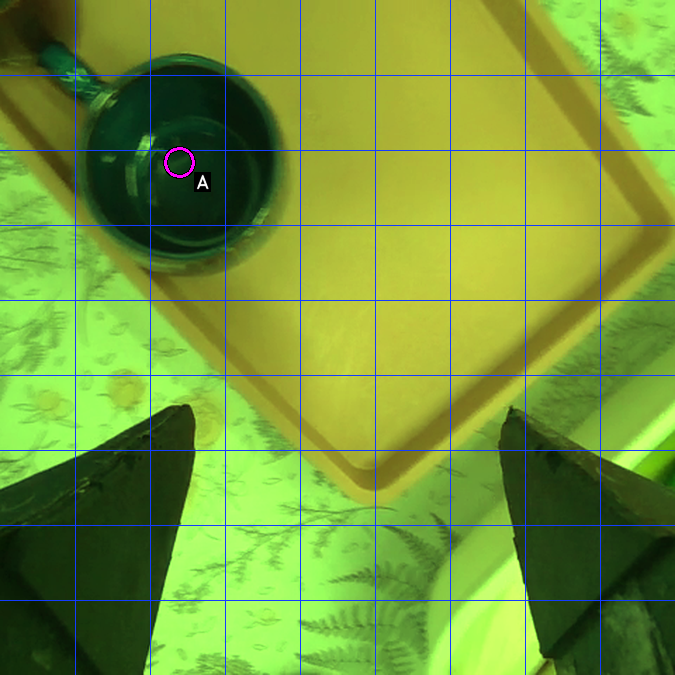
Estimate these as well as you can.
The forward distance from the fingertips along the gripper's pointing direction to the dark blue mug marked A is 6.5in.
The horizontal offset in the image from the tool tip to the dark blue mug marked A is 3.1in left.
